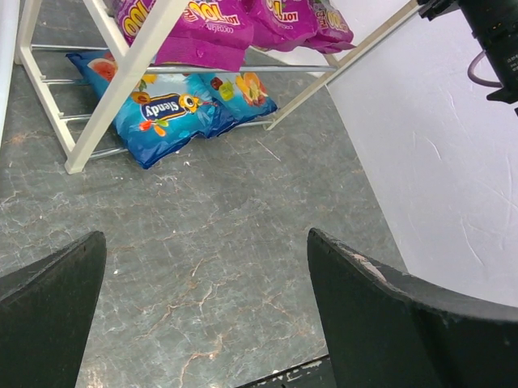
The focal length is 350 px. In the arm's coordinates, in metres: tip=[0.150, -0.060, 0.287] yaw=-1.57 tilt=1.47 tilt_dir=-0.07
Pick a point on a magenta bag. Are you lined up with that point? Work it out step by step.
Magenta bag: pixel (286, 23)
Where the gripper would land, going straight down: (49, 340)
Gap right in the image ≈ 0.144 m
Gap up in the image ≈ 0.342 m
Image right, in the arm's axes = (cos(yaw), sin(yaw)) = (cos(-1.57), sin(-1.57)) = (0.001, -1.000)
Image up, in the arm's axes = (-sin(yaw), cos(yaw)) = (1.000, 0.001)
Move = gap right × image right + gap up × image up = 0.144 × (0.001, -1.000) + 0.342 × (1.000, 0.001) = (0.342, -0.144) m
Target = tip + move = (0.150, -0.060) + (0.342, -0.144) = (0.492, -0.204) m
Length of the move = √(0.342² + (-0.144)²) = 0.371 m
Lined up (within 0.02 m)? 0.371 ≥ 0.02, so no
